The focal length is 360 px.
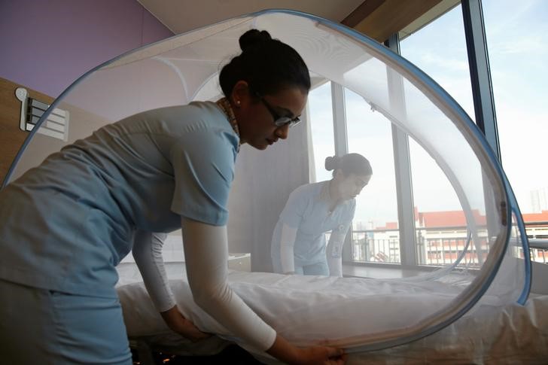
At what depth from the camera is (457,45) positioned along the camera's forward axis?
1846 mm

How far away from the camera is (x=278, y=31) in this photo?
1284mm

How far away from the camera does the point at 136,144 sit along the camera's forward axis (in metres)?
0.63

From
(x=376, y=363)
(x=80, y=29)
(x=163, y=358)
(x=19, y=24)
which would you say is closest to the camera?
(x=376, y=363)

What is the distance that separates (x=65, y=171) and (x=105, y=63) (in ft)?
3.39

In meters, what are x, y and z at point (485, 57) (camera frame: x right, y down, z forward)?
(1.06, -0.62, 1.79)

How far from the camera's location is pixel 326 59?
1328 millimetres

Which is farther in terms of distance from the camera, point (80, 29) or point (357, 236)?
point (80, 29)

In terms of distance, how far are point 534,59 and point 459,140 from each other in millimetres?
1063

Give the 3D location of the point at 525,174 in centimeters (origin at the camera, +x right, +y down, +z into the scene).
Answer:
(113, -4, 162)

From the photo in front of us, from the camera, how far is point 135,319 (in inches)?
40.1

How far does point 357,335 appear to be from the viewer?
0.76 m

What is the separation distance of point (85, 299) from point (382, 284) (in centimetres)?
94

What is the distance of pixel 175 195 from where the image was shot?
1.89 ft

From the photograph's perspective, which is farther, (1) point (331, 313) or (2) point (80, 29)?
(2) point (80, 29)

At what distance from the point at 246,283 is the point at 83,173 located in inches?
24.3

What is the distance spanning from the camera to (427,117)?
3.53 feet

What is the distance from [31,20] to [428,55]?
1917mm

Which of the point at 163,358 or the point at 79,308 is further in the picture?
the point at 163,358

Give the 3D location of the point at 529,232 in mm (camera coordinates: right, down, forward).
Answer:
(1052, 204, 1475)

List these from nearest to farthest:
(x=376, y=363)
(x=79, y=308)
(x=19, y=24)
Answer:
(x=79, y=308) → (x=376, y=363) → (x=19, y=24)

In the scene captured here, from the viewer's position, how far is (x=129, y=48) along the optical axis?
7.54 ft

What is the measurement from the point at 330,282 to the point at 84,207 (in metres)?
0.90
